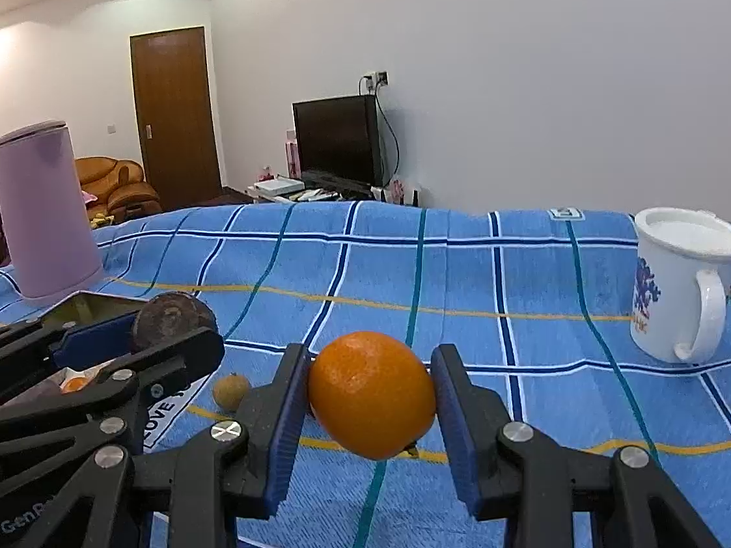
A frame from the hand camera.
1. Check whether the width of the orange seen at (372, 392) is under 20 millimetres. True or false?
false
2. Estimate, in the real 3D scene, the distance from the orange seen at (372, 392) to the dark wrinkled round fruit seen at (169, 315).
97 millimetres
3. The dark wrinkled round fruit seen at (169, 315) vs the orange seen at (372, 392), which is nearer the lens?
the orange
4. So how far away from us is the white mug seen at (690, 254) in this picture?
195 millimetres
